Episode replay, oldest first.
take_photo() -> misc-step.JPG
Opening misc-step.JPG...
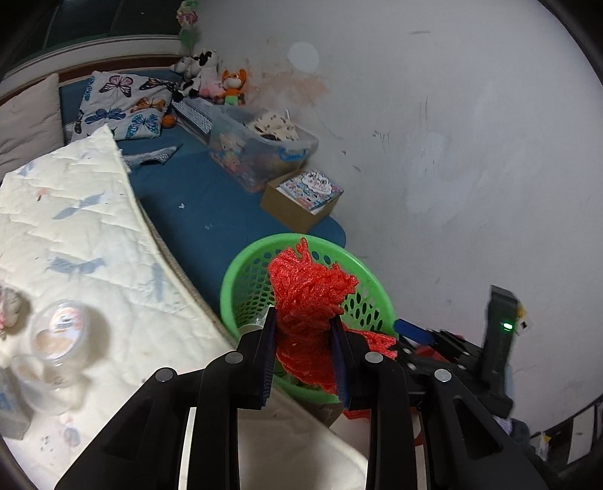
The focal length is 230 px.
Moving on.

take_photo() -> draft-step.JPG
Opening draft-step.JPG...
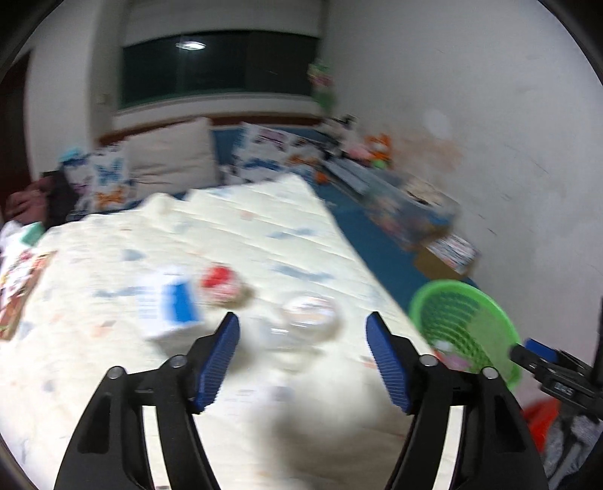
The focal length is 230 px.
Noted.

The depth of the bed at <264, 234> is 42 centimeters.
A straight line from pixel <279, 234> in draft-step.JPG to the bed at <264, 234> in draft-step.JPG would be 3 centimeters long.
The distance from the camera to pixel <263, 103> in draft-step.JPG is 188 centimeters.
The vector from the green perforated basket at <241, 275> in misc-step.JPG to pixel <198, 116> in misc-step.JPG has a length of 114 centimeters.
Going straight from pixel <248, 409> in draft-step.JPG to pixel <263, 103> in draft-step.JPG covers 238 centimeters.
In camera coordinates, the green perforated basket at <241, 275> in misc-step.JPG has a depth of 32 centimeters.
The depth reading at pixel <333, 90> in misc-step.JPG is 78 centimeters.
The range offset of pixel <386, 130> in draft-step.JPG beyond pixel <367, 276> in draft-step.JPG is 90 centimeters.
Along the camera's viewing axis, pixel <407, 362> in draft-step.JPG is 7 centimeters out.
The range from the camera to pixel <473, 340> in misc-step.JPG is 78 centimeters.
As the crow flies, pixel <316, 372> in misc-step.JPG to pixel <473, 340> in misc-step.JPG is 107 centimeters.
